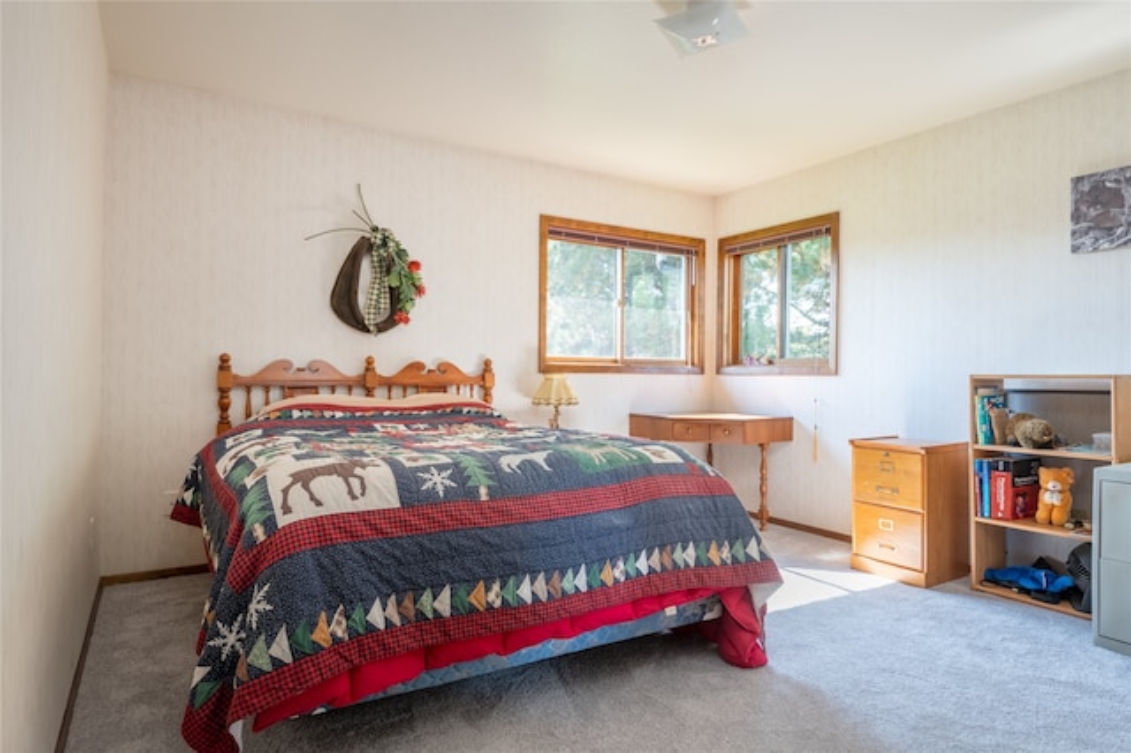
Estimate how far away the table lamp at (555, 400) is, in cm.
423.0
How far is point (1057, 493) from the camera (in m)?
2.992
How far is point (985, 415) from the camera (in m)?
3.205
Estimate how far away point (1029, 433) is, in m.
3.033
